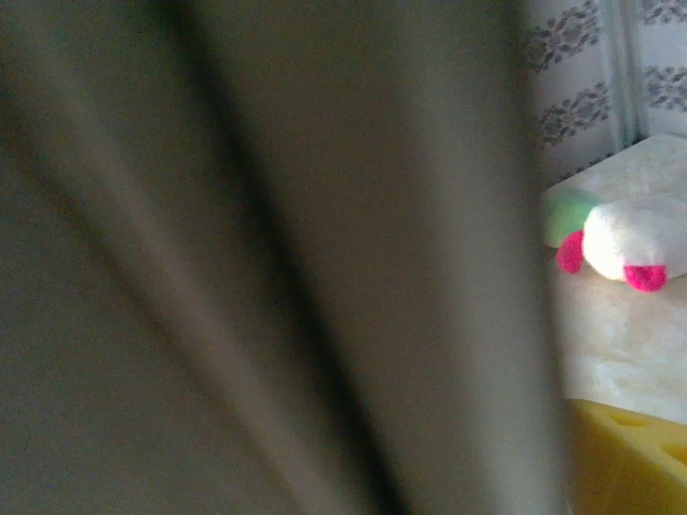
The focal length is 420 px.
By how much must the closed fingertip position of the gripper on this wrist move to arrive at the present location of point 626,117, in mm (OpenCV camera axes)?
(495, -289, 639)

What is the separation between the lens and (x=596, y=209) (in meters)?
0.493

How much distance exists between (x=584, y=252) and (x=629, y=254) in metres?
0.056

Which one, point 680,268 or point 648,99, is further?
point 648,99

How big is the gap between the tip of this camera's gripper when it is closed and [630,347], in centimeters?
44.2

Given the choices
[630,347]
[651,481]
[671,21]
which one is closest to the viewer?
[651,481]

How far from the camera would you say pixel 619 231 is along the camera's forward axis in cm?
44.9

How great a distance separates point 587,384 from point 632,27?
58.4cm

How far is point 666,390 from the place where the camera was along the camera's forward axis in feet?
1.233

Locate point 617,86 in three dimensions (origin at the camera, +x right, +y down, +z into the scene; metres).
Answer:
(0.466, -0.299, 0.710)

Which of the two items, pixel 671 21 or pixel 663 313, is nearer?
pixel 663 313

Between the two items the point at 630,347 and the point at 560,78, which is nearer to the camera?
the point at 630,347

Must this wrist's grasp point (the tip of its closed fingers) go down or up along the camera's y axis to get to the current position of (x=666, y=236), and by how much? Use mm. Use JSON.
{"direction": "up", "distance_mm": 61}

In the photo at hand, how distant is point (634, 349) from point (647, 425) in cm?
41.9

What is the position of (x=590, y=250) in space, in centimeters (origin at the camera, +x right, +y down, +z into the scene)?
(28.1, -1.3, 47.7)

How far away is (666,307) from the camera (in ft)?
1.446

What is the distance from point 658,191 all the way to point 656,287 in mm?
241

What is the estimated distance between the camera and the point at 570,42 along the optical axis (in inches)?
26.57

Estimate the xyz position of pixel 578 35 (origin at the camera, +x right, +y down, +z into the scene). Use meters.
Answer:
(0.377, -0.364, 0.672)

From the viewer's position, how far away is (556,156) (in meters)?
0.762

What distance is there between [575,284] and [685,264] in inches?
4.50

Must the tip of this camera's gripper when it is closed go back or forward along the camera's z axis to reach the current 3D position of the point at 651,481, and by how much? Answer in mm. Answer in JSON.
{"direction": "back", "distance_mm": 28}

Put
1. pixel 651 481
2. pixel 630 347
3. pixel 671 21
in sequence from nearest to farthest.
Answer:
pixel 651 481, pixel 630 347, pixel 671 21

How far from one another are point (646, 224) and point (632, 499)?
45.8 cm

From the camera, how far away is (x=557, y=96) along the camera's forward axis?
713 mm

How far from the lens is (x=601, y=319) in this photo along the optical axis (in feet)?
1.524

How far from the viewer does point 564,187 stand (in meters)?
0.696
